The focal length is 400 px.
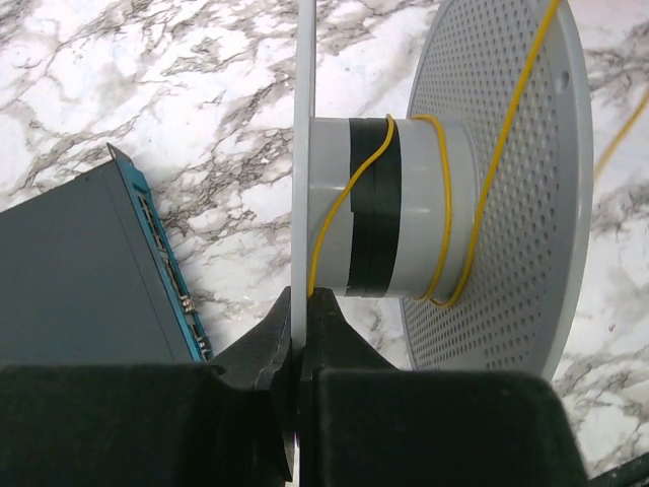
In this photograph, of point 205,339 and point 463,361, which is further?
point 205,339

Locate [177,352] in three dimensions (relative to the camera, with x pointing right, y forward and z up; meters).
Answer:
(-0.129, 0.342, -0.090)

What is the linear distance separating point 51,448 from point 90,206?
1.278 ft

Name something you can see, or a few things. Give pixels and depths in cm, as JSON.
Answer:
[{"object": "grey perforated plastic spool", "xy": [507, 203], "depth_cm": 12.2}]

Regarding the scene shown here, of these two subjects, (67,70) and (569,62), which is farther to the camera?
(67,70)

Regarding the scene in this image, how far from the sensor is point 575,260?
9.3cm

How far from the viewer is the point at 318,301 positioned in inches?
4.97

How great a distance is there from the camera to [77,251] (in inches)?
14.08

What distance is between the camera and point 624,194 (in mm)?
385

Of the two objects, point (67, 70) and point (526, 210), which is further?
point (67, 70)

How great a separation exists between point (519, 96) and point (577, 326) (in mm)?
332

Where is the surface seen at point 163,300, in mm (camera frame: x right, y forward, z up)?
(-144, 348, -46)

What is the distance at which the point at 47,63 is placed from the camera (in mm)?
436

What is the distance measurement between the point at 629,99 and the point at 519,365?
0.422 metres

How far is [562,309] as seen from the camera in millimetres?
96

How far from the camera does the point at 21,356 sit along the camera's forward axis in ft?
1.137

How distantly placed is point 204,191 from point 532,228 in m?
0.352

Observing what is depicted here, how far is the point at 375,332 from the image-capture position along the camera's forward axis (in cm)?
37.8
